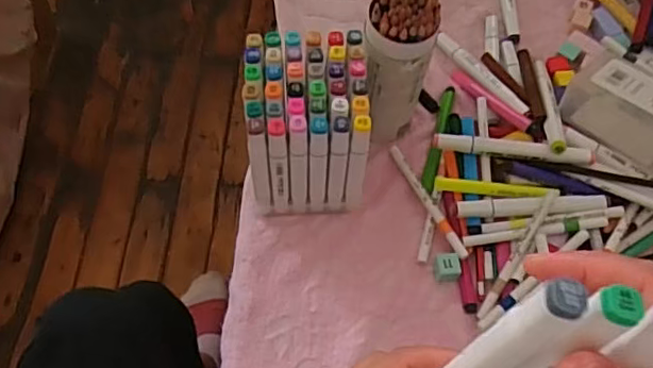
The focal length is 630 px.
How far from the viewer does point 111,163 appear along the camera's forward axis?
1264 millimetres

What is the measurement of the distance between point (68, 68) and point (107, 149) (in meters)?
0.228

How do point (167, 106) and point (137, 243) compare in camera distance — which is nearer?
point (137, 243)

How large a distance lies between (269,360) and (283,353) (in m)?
0.014

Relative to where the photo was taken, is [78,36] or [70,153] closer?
[70,153]

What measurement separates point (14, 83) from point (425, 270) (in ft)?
2.883

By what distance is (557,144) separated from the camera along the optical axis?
610 millimetres

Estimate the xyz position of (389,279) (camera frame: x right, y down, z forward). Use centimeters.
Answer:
(6.1, 9.1, 60.5)

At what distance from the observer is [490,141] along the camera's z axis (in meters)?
0.647

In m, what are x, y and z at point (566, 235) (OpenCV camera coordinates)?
(0.232, 0.050, 0.612)

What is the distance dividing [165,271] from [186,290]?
3.07 inches

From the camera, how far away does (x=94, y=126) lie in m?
1.310

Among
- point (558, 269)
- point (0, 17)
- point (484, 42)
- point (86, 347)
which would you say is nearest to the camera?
point (558, 269)

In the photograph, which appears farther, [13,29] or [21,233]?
[21,233]

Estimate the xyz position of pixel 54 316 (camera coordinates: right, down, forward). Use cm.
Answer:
(-22.7, 11.1, 52.8)

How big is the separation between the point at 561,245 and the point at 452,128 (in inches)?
6.47

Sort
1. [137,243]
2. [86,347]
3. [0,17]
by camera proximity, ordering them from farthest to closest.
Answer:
1. [137,243]
2. [0,17]
3. [86,347]

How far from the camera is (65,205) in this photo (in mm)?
1228

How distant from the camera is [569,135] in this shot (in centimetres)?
64.0

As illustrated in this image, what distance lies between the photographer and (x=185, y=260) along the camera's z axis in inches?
46.84

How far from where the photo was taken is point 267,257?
2.021 ft

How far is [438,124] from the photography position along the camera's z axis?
0.684 m

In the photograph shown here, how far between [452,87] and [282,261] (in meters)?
0.276
